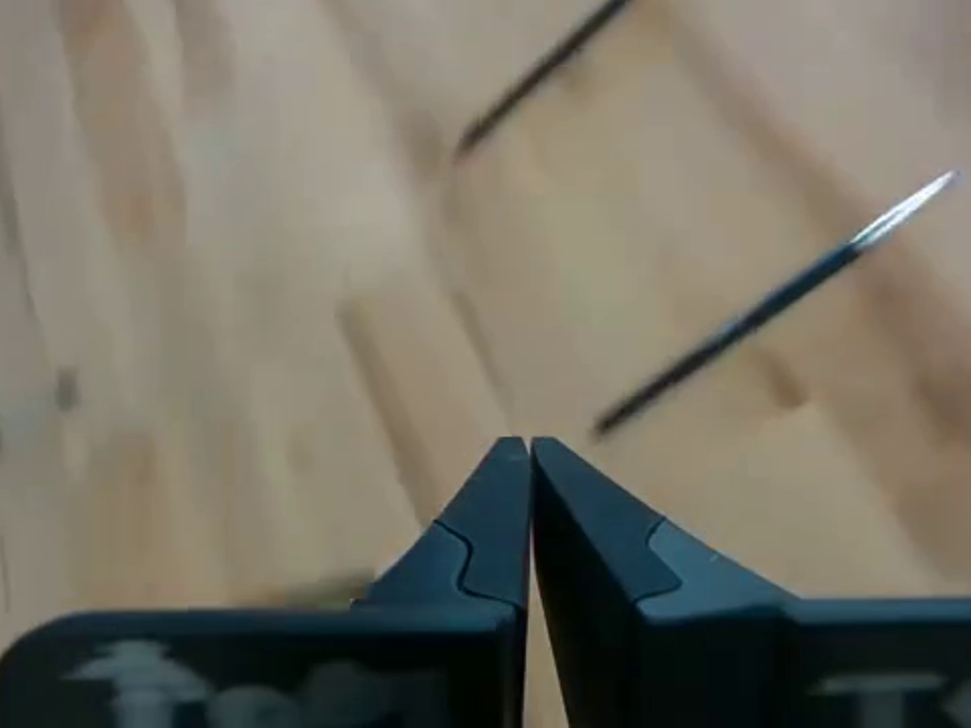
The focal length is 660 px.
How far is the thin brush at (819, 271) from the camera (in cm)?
21.8
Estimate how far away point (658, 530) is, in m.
0.07
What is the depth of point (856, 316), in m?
0.21
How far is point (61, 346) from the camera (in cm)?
28.8
